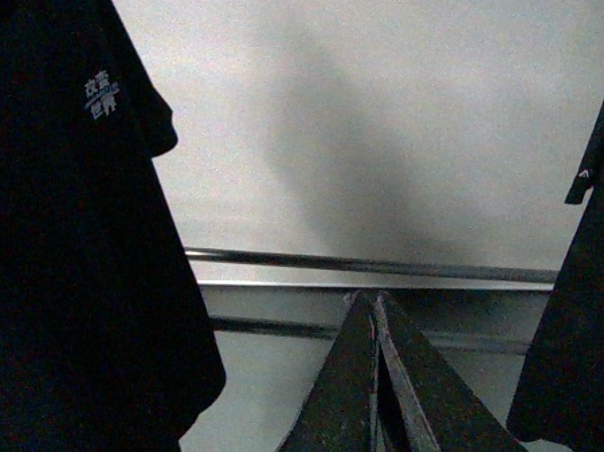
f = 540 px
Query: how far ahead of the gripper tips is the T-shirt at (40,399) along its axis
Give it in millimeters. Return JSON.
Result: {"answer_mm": 125}
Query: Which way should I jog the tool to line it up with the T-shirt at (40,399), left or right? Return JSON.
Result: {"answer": "left"}
